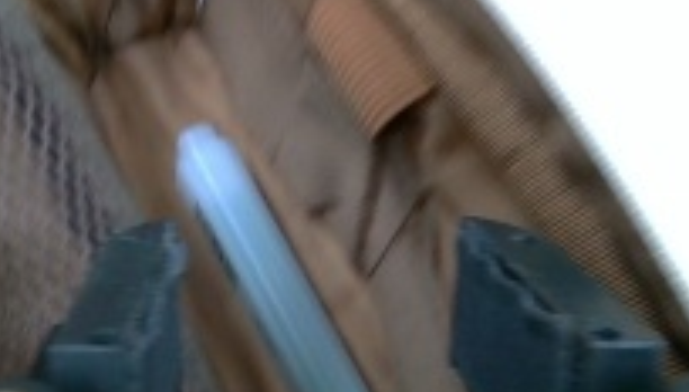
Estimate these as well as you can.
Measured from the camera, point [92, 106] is 19.6 cm away.
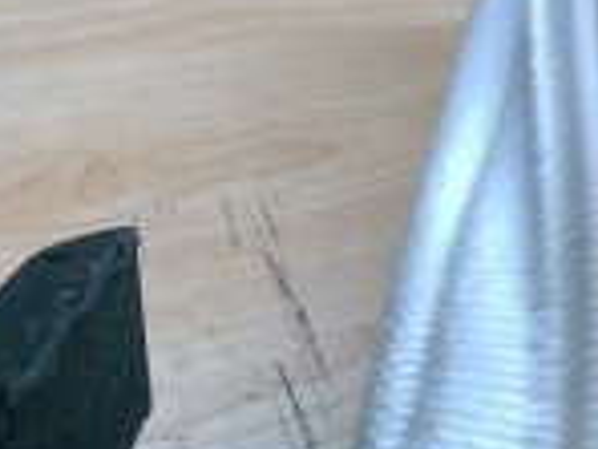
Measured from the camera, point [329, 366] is 17.6 cm away.
